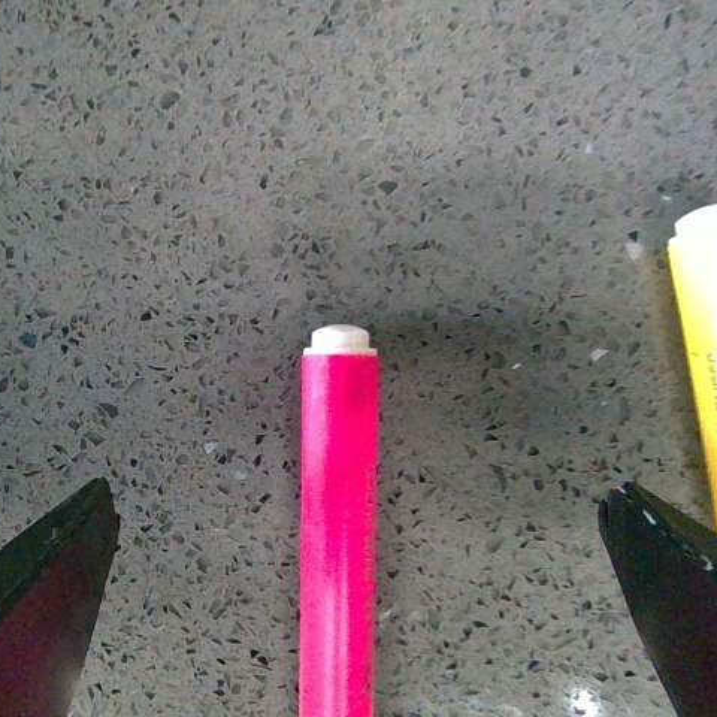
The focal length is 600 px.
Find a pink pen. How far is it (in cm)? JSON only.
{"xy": [341, 365], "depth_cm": 11.5}
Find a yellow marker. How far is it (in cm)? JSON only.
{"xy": [716, 250], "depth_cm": 11.2}
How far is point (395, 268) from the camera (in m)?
0.126
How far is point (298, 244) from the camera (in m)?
0.128
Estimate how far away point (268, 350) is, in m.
0.128
